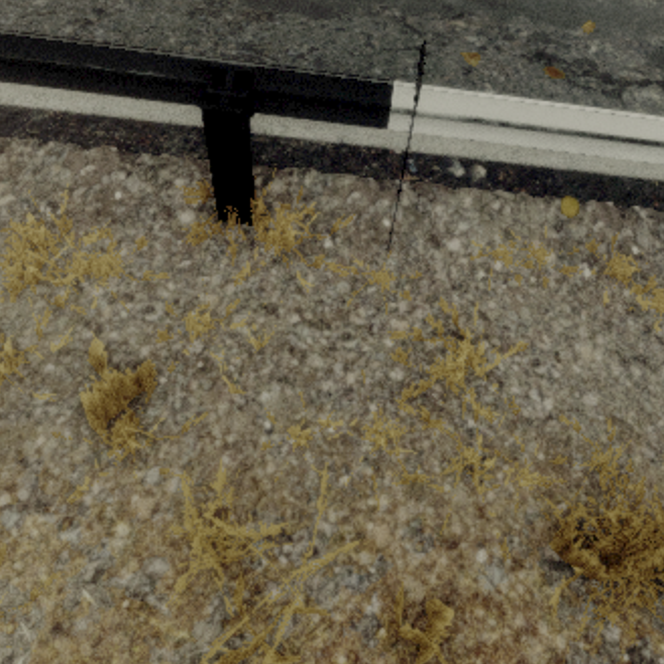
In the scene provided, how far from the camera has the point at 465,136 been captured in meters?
3.23

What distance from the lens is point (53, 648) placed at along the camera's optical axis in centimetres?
281

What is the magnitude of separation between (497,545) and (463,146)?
225 centimetres

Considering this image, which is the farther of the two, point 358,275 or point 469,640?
point 358,275

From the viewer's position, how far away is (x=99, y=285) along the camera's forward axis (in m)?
3.51

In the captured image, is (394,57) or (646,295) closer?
(646,295)

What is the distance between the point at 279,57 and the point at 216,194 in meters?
1.27

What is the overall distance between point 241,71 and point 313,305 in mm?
1247

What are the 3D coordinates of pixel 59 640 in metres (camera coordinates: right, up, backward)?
(-0.97, -1.09, -2.82)

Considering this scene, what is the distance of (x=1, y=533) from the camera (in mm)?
2985

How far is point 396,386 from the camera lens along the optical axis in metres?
3.29

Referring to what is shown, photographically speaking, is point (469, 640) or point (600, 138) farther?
point (600, 138)

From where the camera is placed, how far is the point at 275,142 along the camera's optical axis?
384 centimetres

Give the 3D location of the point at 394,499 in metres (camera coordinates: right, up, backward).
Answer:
(0.30, -0.71, -3.06)

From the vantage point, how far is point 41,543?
297cm

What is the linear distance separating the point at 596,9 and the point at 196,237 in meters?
3.52

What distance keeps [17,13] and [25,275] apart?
1.99 m

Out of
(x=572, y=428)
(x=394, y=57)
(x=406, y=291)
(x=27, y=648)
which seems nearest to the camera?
(x=27, y=648)

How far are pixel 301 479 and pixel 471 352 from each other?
101 centimetres

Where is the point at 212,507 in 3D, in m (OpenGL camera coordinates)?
(-0.41, -0.61, -2.62)

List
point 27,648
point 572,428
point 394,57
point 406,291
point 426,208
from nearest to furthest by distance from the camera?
point 27,648
point 572,428
point 406,291
point 426,208
point 394,57

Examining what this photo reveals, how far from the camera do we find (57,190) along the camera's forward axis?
3.74m

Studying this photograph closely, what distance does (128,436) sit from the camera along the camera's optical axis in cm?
311
